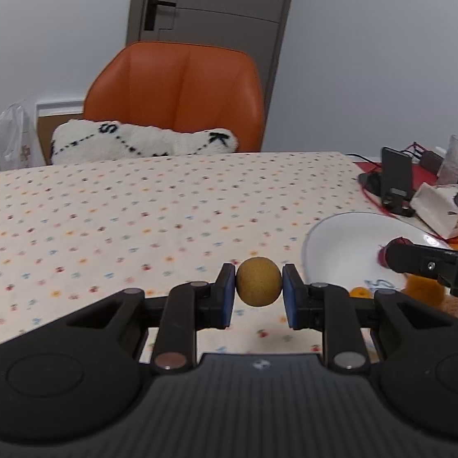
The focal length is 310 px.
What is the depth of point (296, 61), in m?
1.530
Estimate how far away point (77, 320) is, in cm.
7.2
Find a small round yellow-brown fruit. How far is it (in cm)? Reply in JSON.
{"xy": [257, 275], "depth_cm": 14.1}
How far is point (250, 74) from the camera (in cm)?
70.2
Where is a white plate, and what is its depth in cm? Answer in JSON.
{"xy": [340, 249], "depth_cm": 31.8}
